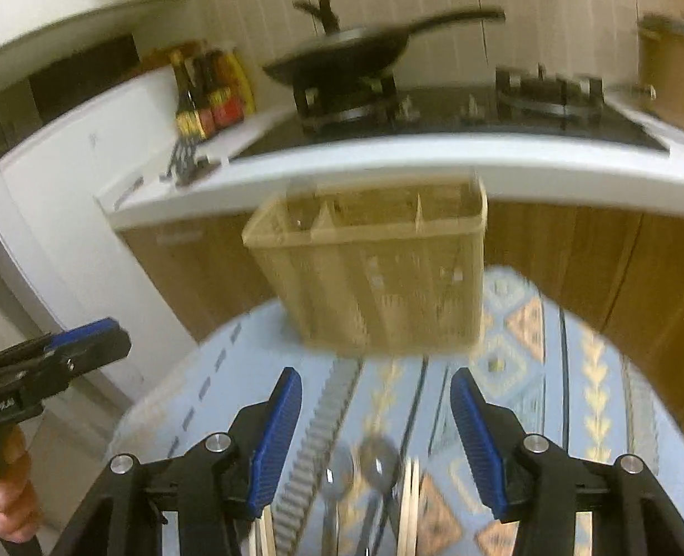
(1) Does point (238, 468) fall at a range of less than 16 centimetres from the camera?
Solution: yes
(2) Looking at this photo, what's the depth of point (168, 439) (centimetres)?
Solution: approximately 31.5 centimetres
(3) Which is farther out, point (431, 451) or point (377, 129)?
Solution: point (377, 129)
